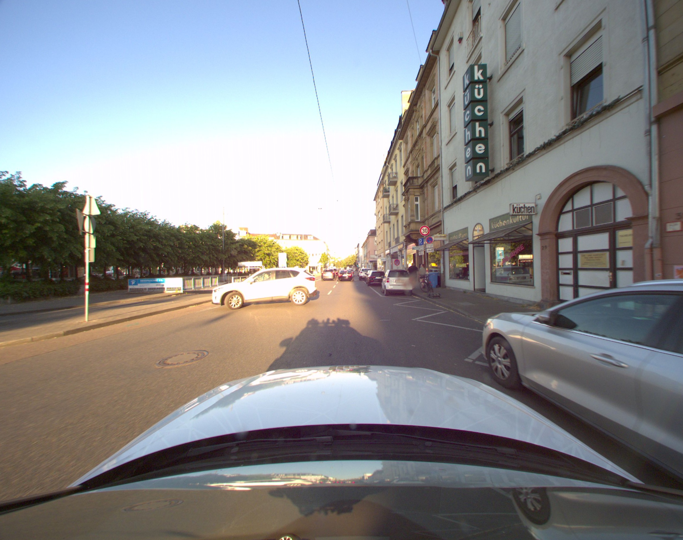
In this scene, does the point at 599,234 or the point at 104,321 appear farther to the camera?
the point at 104,321

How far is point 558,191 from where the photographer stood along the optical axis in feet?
25.5

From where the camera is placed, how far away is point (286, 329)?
22.2 feet

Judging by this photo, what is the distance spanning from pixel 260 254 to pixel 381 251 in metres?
22.7

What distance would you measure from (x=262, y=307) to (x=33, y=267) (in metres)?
15.5

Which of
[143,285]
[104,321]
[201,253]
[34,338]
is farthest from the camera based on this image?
[201,253]

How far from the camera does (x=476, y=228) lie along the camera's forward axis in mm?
13044

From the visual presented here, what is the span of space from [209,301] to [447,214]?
50.3 feet

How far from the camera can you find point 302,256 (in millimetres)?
62189

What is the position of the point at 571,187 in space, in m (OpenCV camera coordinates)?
(6.51, -2.29, 7.38)

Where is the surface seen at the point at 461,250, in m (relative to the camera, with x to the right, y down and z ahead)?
(7.24, -1.14, 16.02)

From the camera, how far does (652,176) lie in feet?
17.4

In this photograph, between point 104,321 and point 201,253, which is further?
point 201,253

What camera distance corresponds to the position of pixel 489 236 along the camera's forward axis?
10.6m

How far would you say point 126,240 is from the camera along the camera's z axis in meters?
22.6

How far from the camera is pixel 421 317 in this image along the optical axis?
820 centimetres

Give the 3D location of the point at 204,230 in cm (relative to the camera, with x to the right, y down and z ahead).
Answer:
(-2054, -538, 3700)

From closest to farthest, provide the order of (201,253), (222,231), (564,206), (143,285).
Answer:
(564,206), (143,285), (201,253), (222,231)

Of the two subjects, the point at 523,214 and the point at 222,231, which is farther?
the point at 222,231

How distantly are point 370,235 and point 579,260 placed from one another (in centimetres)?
6999

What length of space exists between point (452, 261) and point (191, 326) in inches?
564

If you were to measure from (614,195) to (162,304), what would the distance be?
57.5 ft

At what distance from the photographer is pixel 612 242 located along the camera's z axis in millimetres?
6410
